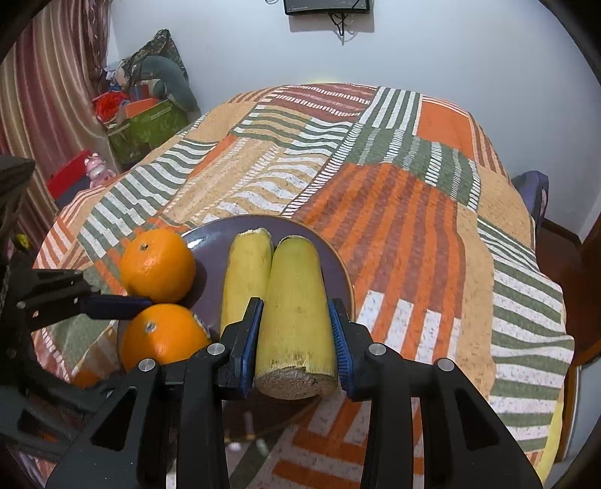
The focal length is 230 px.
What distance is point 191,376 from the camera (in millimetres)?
62

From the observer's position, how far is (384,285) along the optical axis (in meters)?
0.16

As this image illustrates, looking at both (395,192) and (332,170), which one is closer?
(395,192)

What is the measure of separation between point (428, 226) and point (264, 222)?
0.544 ft

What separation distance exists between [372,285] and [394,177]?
152 millimetres

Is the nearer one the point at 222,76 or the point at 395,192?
the point at 395,192

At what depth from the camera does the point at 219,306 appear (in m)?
0.17

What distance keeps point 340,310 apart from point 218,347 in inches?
2.21

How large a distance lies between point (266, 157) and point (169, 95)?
4.532ft

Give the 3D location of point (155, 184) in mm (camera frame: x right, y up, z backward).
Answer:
(-230, 108, -327)

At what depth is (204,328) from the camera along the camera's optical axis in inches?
5.25

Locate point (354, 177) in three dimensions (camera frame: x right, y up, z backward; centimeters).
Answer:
(6.9, 8.1, -24.9)

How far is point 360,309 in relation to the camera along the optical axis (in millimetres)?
154

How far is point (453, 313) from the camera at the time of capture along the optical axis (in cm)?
14.0

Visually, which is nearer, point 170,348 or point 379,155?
point 170,348

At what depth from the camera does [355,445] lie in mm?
98

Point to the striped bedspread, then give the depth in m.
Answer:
(413,226), 0.209 m

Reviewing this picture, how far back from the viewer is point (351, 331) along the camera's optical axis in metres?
0.09
